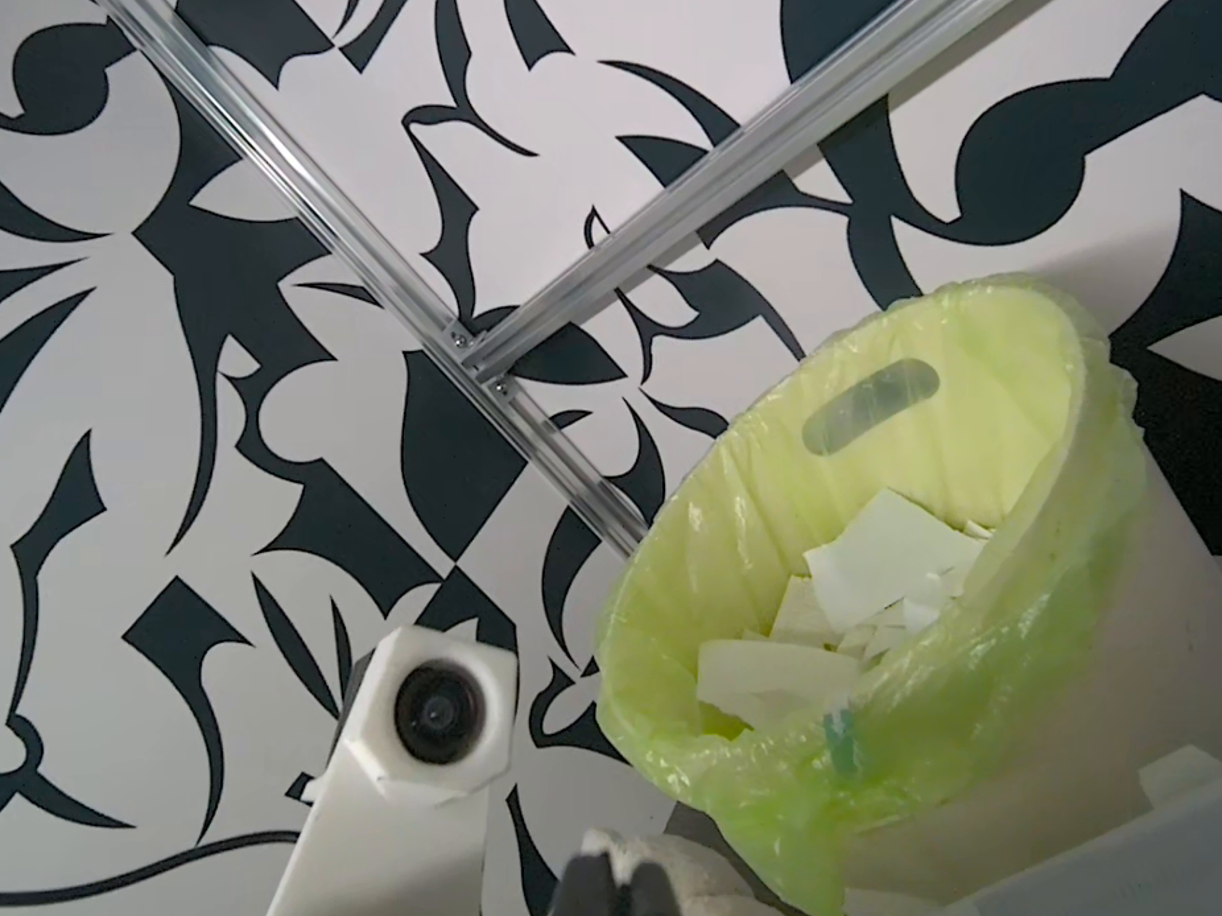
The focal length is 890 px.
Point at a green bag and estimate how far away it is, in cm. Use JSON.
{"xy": [970, 400], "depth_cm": 48.2}
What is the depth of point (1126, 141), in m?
0.471
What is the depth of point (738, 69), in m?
0.546
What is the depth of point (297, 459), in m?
0.768
